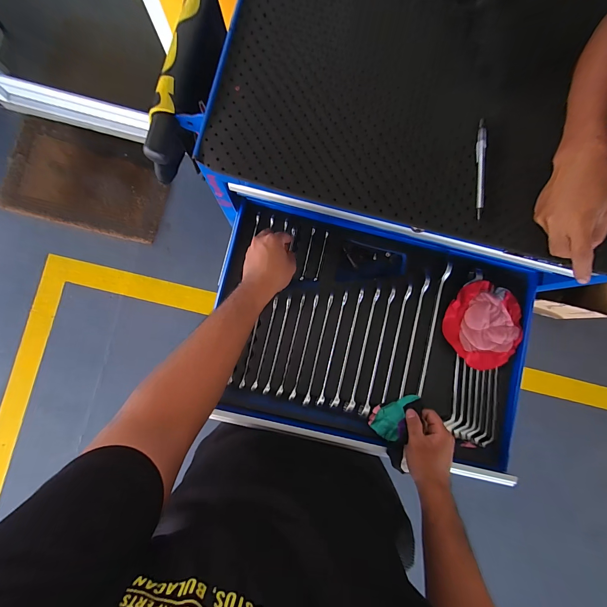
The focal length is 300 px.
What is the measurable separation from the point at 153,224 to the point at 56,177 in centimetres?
51.7

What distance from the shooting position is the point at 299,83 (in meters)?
0.44

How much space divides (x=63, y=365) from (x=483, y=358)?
1.60 meters

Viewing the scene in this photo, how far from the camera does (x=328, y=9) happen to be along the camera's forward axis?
0.46 meters

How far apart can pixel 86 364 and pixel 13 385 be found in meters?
0.30

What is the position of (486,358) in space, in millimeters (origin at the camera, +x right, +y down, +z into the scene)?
(350, 106, 571)

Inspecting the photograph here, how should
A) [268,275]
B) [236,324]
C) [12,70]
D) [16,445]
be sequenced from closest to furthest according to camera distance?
[236,324]
[268,275]
[16,445]
[12,70]

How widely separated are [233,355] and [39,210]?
1567 millimetres

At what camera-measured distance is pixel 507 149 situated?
1.450 ft

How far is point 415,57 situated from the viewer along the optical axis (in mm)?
454

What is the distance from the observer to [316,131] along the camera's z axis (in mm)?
436

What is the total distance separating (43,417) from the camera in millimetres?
1296

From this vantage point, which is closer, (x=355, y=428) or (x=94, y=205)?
(x=355, y=428)

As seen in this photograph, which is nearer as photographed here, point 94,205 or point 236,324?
point 236,324

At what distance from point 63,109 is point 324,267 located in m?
1.69

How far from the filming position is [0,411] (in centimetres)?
126.3

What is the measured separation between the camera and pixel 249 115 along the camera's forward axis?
0.43 m

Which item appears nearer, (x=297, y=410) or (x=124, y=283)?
(x=297, y=410)

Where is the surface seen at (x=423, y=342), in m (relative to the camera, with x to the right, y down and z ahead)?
(0.228, 0.075, 0.571)

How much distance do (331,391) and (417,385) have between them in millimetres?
164

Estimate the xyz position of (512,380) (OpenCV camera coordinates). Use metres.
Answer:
(0.400, 0.148, 0.574)

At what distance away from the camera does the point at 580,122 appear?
1.310 feet

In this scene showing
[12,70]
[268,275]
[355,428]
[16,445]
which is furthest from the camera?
[12,70]
